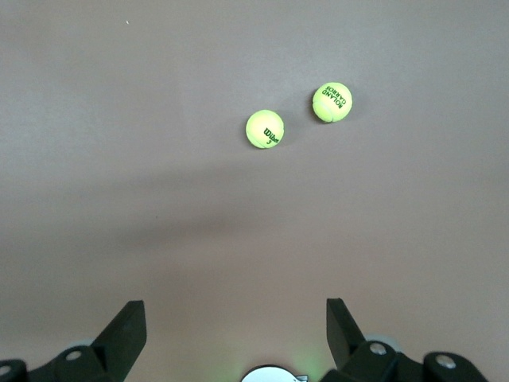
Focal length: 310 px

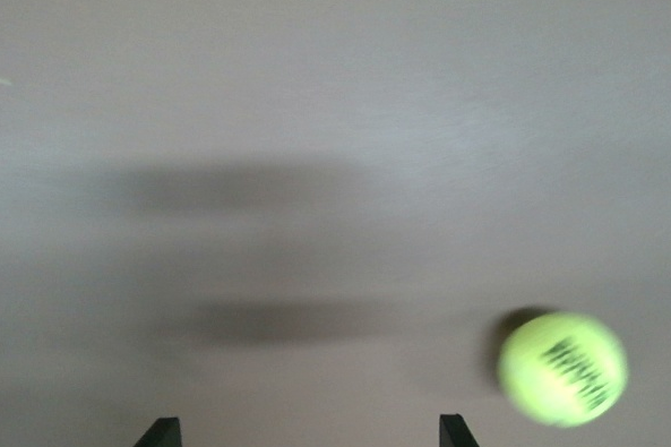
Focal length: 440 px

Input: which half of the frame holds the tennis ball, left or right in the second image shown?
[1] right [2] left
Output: 1
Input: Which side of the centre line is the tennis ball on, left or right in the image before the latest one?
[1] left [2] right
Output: 2
